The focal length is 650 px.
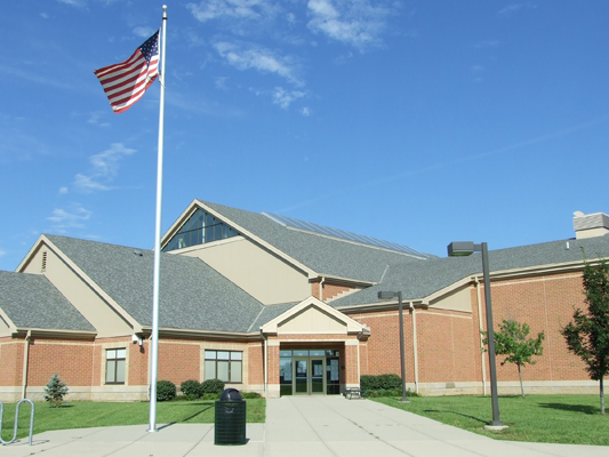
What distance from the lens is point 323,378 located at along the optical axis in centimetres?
3489

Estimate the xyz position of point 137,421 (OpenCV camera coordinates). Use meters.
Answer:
(-5.03, 5.81, 19.58)

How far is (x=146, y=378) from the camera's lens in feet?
103

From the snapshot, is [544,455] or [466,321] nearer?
[544,455]

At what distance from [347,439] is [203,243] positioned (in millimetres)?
30943

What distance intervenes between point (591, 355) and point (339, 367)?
15.3 m

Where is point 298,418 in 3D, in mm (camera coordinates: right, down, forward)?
(-184, 6099, 20890)

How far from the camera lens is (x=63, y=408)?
26.6 m

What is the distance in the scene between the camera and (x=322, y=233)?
4987 centimetres

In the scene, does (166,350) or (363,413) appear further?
(166,350)

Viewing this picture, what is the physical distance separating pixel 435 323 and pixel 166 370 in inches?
555

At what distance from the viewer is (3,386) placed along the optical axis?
103ft

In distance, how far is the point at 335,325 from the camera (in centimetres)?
3321

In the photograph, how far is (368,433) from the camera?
16.7m

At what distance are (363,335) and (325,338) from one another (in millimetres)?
2405

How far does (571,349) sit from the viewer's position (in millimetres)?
23096

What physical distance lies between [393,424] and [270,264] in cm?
2252

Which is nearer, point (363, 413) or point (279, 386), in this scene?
point (363, 413)

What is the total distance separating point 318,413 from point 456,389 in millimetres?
13755

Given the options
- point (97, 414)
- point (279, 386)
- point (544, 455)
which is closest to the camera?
point (544, 455)

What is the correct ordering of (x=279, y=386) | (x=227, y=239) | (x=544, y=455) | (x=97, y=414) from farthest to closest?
(x=227, y=239) > (x=279, y=386) > (x=97, y=414) > (x=544, y=455)

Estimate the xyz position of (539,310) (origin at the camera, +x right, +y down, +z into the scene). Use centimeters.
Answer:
(1243, 432, 3463)

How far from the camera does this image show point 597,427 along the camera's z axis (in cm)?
1666
